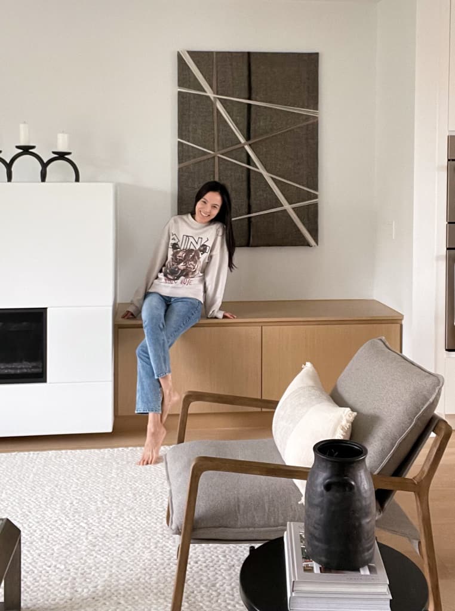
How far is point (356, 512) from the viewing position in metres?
1.59

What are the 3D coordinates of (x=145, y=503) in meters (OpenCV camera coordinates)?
(-0.34, 0.83, 3.11)

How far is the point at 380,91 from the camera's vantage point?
4.54 meters

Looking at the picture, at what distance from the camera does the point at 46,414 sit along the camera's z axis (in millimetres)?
3816

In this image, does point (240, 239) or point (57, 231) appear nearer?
point (57, 231)

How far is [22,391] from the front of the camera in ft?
12.4

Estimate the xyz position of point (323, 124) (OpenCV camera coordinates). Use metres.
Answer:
(0.59, -1.12, 4.59)

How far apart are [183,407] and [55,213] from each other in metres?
1.50

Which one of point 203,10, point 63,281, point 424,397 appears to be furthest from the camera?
point 203,10

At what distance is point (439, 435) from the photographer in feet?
6.85

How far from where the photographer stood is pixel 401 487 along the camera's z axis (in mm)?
2016

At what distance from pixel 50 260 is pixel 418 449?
87.3 inches

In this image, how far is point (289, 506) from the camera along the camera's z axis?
2.17 metres

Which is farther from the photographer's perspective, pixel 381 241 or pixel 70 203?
pixel 381 241

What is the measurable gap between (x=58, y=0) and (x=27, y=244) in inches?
62.2

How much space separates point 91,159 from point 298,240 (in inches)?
53.3

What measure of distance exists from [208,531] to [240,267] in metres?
2.68

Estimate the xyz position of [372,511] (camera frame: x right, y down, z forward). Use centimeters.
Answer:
(32, 45, 163)

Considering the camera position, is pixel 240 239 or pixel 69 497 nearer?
pixel 69 497

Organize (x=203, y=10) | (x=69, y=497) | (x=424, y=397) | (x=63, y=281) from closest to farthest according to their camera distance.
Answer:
1. (x=424, y=397)
2. (x=69, y=497)
3. (x=63, y=281)
4. (x=203, y=10)

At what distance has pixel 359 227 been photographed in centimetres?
469

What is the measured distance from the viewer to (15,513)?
2.98 metres

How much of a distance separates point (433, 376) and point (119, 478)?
1.75 metres
